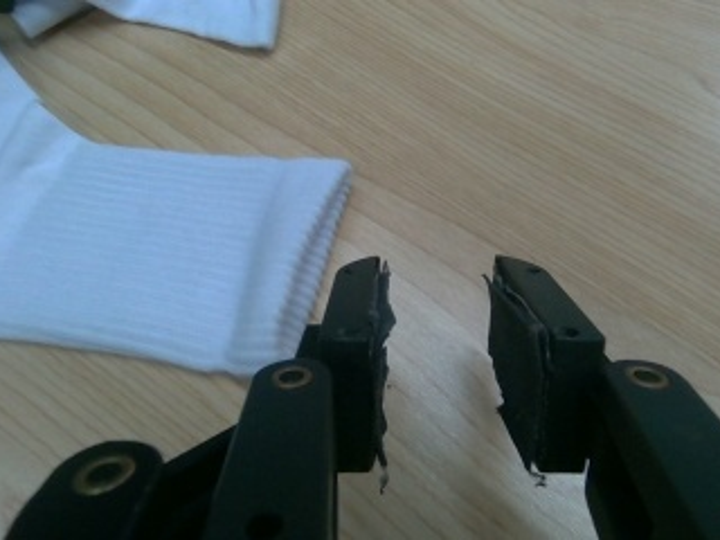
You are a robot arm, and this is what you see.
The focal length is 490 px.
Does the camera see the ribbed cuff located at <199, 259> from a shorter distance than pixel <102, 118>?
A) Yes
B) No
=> A
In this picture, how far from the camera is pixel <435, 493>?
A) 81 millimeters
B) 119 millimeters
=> B
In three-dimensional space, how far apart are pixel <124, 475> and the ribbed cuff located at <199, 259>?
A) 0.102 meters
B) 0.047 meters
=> A
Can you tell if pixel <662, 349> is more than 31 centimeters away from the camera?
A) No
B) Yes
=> A
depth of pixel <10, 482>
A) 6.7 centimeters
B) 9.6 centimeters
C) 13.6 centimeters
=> C
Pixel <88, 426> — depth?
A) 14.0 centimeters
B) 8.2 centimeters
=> A
